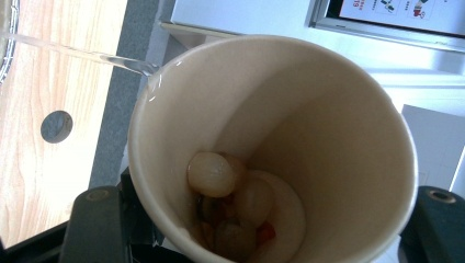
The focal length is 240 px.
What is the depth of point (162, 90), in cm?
8.0
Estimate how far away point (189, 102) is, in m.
0.092
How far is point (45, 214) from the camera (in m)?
0.367
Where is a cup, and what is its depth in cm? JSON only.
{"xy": [260, 98], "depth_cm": 11.1}
